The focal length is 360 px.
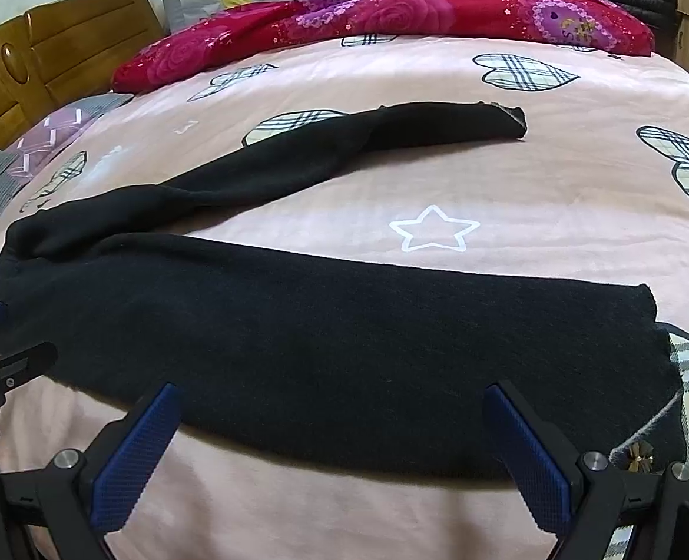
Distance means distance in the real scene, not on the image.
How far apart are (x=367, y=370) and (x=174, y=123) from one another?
0.61m

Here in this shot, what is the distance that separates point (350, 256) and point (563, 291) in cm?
13.6

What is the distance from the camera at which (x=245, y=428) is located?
159mm

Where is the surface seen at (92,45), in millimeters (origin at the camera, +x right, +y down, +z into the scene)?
(-1062, -1005, 1017)

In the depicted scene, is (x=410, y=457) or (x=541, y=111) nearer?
(x=410, y=457)

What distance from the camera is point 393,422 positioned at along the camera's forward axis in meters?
0.15

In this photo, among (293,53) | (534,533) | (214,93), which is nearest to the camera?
(534,533)

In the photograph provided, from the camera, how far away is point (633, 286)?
0.16 meters

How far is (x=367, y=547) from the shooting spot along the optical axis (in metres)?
0.12

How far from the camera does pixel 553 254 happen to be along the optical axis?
20.7 cm

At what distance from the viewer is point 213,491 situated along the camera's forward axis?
0.472 ft

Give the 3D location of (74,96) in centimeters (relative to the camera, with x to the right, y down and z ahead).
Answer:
(-104.7, -72.1, 98.4)

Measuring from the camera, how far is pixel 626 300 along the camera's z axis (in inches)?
6.01

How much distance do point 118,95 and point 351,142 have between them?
3.335ft

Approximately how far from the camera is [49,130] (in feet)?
2.27

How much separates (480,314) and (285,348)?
0.334 feet

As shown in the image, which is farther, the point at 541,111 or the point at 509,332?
the point at 541,111

